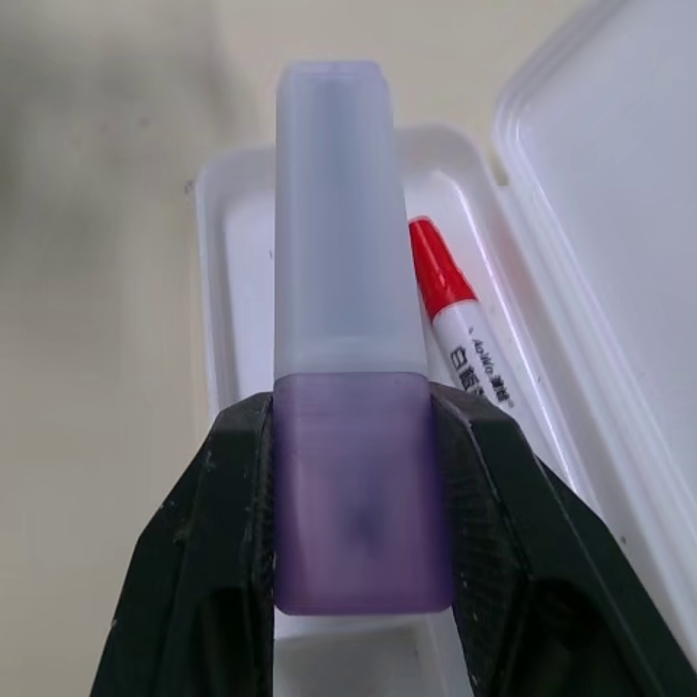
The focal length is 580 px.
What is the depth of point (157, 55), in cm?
23.5
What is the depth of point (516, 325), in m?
0.17
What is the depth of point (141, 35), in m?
0.24
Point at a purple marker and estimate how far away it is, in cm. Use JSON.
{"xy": [360, 529], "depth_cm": 8.2}
